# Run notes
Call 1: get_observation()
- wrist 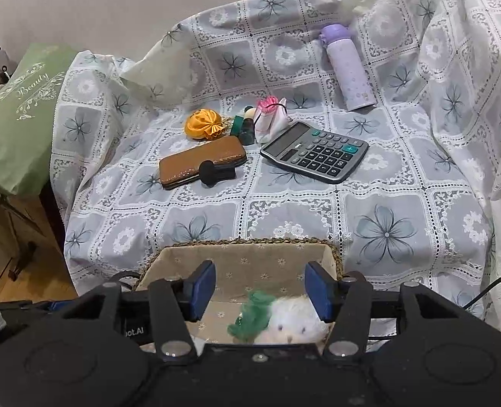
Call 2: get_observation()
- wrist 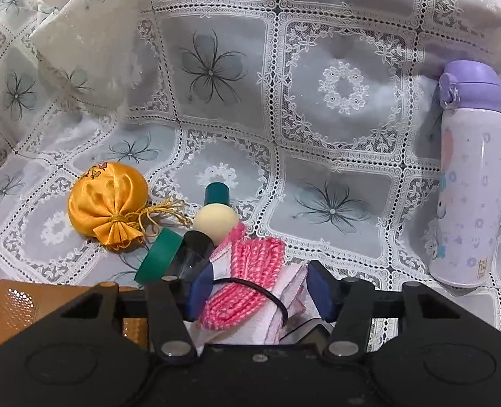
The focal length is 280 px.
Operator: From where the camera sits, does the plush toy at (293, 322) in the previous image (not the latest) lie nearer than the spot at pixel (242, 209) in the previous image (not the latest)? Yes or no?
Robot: yes
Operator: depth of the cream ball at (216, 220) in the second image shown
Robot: 22.2 centimeters
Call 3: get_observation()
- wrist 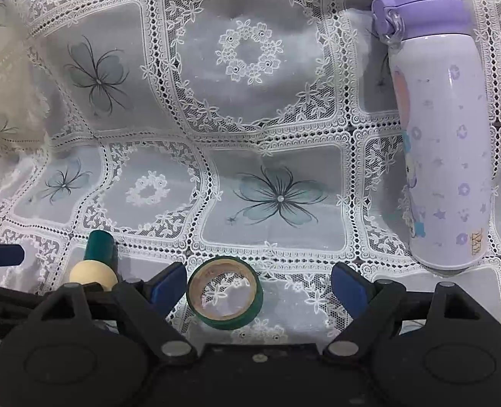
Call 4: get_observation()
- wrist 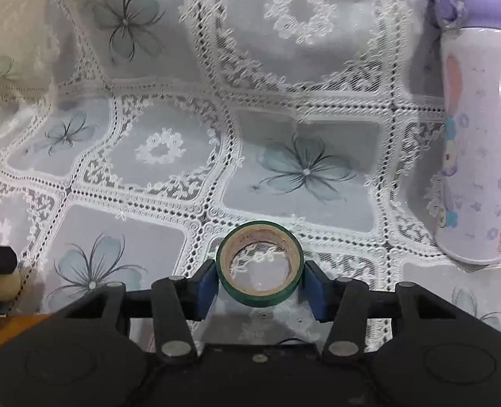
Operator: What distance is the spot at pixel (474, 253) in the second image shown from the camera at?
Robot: 17.9 centimeters
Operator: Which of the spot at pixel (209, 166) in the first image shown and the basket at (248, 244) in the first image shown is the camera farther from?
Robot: the spot at pixel (209, 166) in the first image shown
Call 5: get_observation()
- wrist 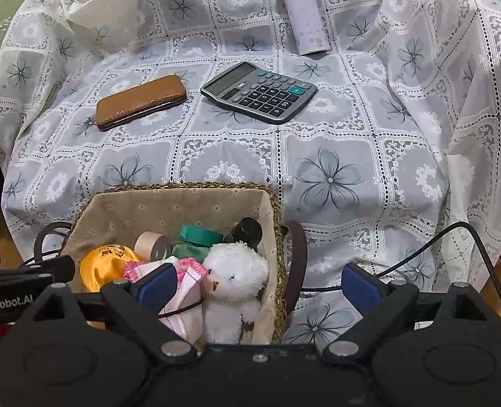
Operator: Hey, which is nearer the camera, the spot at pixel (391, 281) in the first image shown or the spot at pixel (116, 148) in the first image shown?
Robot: the spot at pixel (391, 281) in the first image shown
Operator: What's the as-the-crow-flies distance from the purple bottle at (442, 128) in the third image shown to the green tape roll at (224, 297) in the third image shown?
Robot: 17.2 centimeters
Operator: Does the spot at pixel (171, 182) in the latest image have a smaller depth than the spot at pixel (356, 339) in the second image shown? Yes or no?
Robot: no
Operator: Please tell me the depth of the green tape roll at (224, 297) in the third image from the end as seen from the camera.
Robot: 18.6 centimeters
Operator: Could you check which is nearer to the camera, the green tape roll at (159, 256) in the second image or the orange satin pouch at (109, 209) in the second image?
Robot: the green tape roll
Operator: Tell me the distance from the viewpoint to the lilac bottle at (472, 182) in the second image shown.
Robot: 17.4 centimeters
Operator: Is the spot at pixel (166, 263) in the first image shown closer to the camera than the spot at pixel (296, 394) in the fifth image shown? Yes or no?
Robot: no
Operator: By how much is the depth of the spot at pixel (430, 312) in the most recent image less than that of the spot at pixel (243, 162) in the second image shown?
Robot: 22.9 centimeters
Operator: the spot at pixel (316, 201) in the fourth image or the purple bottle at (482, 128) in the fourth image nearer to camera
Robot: the purple bottle at (482, 128) in the fourth image
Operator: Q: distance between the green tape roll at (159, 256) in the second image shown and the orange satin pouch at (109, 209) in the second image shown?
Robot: 7.4 centimeters
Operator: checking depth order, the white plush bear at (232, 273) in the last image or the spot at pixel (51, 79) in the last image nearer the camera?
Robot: the white plush bear at (232, 273) in the last image
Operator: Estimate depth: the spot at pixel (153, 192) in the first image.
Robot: 46.3 centimeters
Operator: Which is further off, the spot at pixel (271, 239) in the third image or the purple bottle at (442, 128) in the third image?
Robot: the spot at pixel (271, 239) in the third image
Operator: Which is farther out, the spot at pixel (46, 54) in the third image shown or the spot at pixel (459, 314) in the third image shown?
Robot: the spot at pixel (46, 54) in the third image shown
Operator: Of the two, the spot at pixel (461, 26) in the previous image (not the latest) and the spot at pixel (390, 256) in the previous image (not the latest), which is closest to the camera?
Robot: the spot at pixel (461, 26) in the previous image (not the latest)
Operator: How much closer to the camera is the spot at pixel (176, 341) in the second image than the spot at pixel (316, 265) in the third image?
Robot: 13.2 centimeters
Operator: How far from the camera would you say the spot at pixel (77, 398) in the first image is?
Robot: 3.6 centimeters
